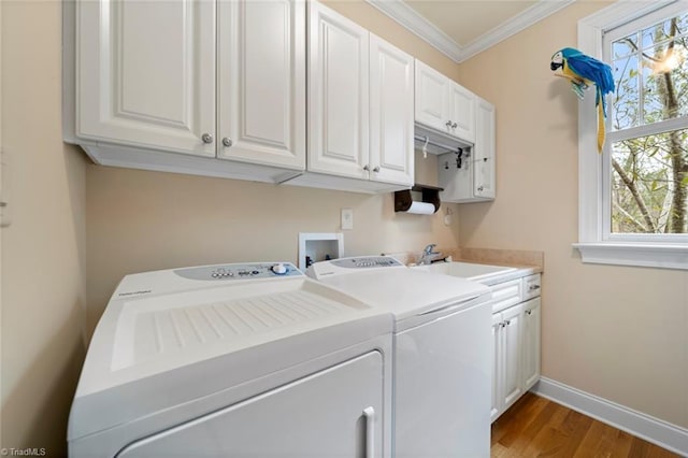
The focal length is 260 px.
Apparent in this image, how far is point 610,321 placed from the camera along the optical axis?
1755 millimetres

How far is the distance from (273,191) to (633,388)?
2539mm

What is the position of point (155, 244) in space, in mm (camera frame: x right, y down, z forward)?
(-838, 69, 1168)

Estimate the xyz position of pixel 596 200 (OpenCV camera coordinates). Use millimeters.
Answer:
(1738, -196, 1812)

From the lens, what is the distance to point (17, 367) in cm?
49

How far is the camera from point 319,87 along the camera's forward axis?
1.25 m

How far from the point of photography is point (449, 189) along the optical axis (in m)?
2.31

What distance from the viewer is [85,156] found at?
100 cm

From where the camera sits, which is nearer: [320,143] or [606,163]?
[320,143]

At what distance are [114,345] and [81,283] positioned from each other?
0.60m

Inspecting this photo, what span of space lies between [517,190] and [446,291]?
1.65 meters

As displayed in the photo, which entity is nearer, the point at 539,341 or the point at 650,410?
the point at 650,410

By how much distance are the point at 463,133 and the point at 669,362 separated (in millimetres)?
1881

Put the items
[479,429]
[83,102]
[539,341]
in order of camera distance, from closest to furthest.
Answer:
[83,102] < [479,429] < [539,341]

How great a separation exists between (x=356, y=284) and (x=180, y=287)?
2.32 feet

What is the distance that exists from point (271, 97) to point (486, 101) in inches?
79.9

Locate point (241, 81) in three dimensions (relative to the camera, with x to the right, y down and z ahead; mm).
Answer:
(-409, -589, 1048)

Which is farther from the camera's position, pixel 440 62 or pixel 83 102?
pixel 440 62

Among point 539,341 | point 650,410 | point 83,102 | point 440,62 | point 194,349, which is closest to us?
point 194,349

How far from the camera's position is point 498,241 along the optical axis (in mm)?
2334

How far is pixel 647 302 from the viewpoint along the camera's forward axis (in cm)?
162

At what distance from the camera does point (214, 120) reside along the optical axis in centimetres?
99

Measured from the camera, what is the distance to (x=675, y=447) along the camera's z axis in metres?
1.49
